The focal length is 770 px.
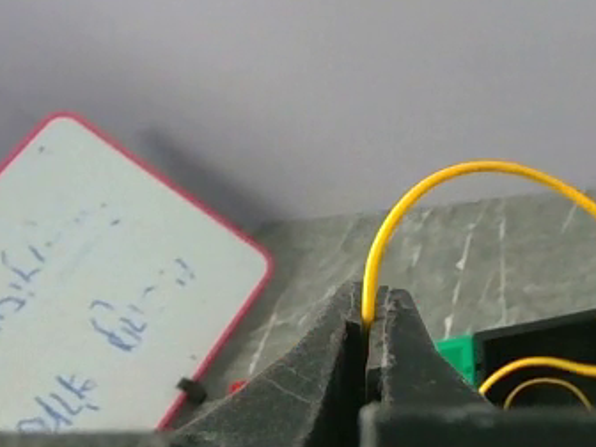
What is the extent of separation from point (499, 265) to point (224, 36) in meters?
0.37

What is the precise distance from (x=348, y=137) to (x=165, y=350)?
0.30 metres

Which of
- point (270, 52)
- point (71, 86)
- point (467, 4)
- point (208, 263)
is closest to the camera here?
point (467, 4)

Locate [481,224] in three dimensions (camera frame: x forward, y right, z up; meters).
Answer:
(0.831, 0.203, -0.001)

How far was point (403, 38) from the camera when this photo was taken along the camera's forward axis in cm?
73.4

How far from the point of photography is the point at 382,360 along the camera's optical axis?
10.2 centimetres

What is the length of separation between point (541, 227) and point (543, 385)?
22.1cm

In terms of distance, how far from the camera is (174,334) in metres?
0.85

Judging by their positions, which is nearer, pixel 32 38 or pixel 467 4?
pixel 467 4

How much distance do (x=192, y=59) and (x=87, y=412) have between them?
384mm

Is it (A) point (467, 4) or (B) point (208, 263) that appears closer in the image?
(A) point (467, 4)

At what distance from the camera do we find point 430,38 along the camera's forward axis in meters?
0.72

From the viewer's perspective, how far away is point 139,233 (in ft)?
2.86

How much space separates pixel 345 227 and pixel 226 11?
11.61 inches

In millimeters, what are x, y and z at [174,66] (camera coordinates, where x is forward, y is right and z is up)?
(874, -133, 174)

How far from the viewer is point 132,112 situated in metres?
0.96

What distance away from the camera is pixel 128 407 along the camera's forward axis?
2.709 feet

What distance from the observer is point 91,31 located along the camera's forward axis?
0.88 m

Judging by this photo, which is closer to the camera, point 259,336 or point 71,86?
point 259,336

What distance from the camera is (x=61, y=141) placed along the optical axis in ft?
2.88

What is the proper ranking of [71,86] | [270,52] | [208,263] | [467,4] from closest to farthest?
[467,4], [270,52], [208,263], [71,86]

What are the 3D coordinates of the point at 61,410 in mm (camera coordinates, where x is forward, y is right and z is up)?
(812, -233, -187)

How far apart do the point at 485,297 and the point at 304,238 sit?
10.95 inches
